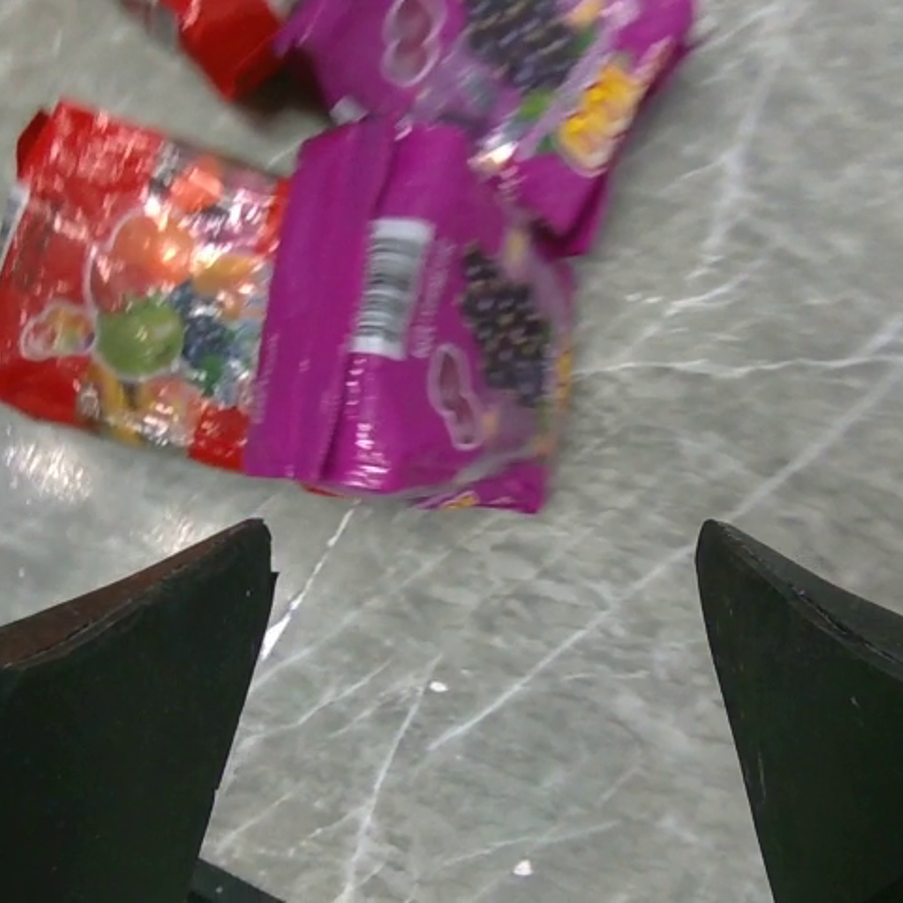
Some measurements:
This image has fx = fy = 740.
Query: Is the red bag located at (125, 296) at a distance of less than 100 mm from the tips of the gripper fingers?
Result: No.
